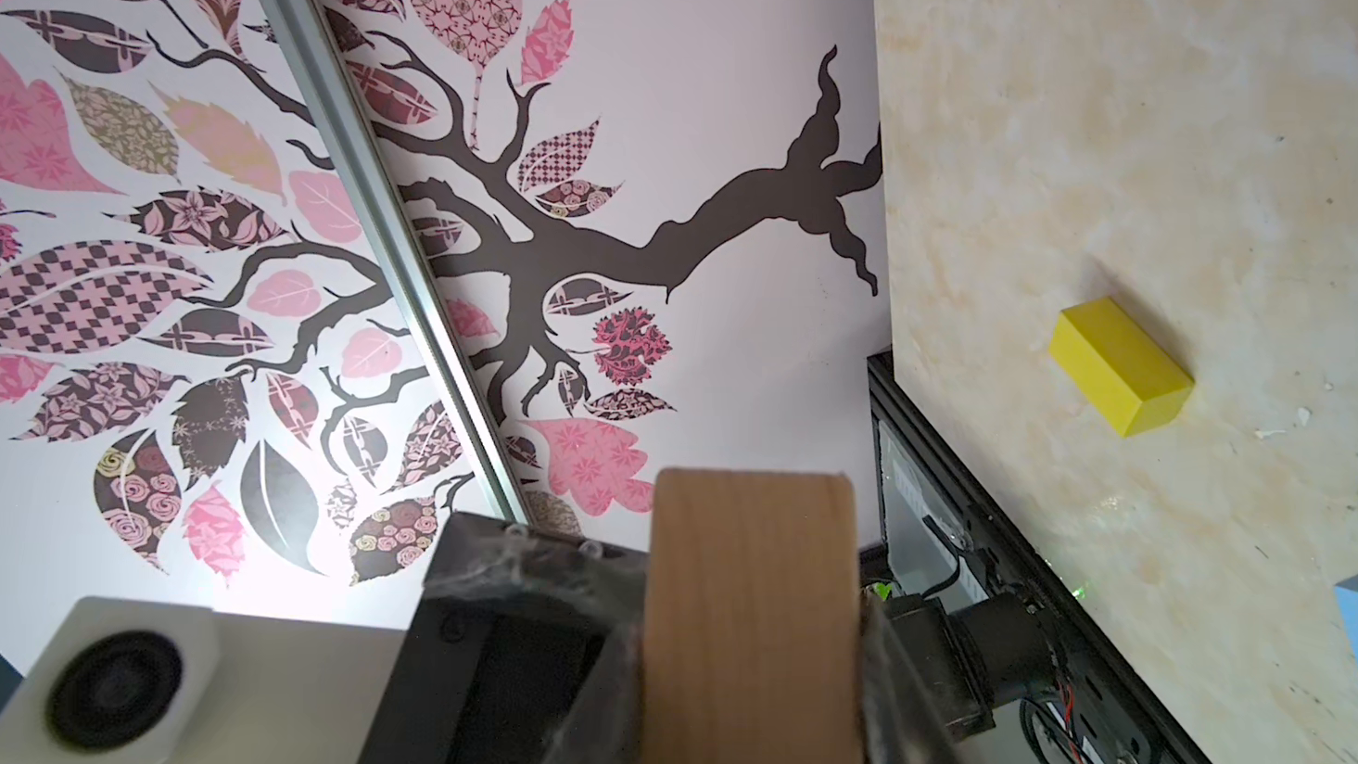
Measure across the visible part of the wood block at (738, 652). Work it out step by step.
Physical size ≈ 2.9 cm
Edge pixels: (642, 649), (859, 658)
Apparent size = √((859 - 642)² + (658 - 649)²) = 217 px
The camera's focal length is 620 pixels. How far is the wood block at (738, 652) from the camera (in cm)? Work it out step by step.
Depth = focal length × physical size / apparent size = 620 × 2.9 / 217 = 8.3 cm
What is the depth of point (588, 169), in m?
0.583
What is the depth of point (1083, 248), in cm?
34.4
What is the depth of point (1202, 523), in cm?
30.8
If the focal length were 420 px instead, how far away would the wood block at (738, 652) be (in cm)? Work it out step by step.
Depth = focal length × physical size / apparent size = 420 × 2.9 / 217 = 5.6 cm
